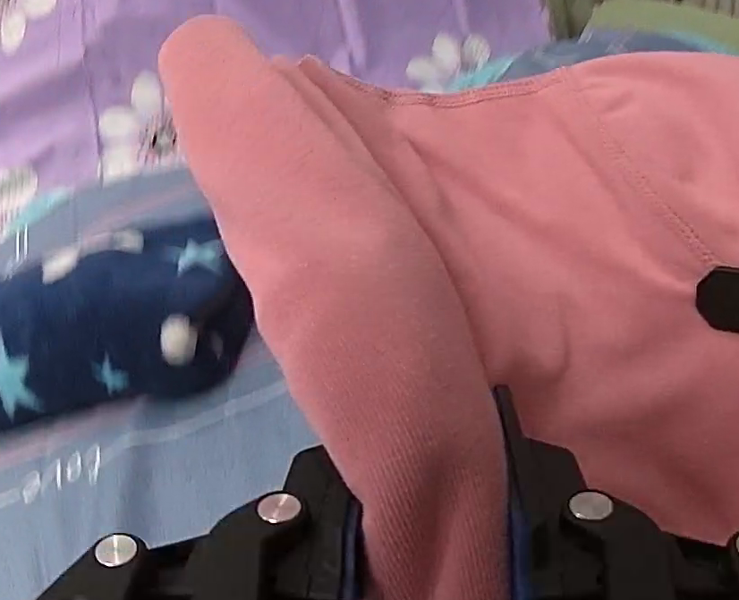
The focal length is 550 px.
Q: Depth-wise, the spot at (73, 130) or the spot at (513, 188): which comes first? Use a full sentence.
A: Between the spot at (513, 188) and the spot at (73, 130), the nearer to the camera turns out to be the spot at (513, 188).
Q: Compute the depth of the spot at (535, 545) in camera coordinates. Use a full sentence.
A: Measured from the camera, the spot at (535, 545) is 72 mm away.
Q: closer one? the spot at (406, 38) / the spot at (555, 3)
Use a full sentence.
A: In this photo, of the spot at (406, 38) and the spot at (555, 3), the one closer to the camera is the spot at (406, 38).
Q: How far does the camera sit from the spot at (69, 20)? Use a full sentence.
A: From the lens, the spot at (69, 20) is about 795 mm away.
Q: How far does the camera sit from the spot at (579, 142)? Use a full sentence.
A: The z-distance from the camera to the spot at (579, 142) is 149 mm.
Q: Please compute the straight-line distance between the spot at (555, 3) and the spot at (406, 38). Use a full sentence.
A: A straight line from the spot at (555, 3) to the spot at (406, 38) would be 477 mm long.
